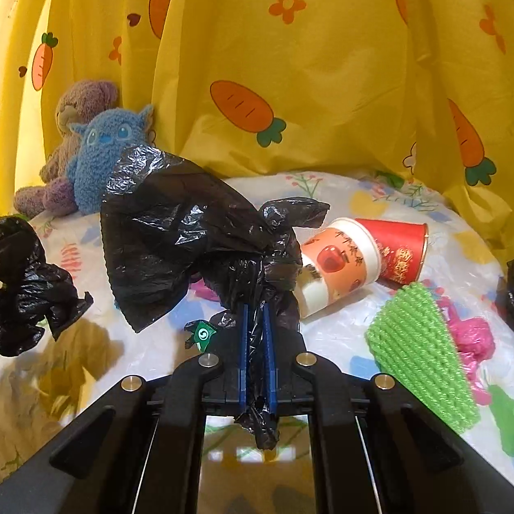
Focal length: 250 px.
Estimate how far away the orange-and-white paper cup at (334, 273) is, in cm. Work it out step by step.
Physical span ≈ 5.7 cm
Opposite edges: (315, 235), (346, 294)
Span in pixels = √((346 - 315)² + (294 - 235)²) = 67 px
Depth = focal length × physical span / span in pixels = 250 × 5.7 / 67 = 21.3 cm
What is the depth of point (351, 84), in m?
0.307
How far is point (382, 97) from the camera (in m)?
0.305
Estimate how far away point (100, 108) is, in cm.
44.8
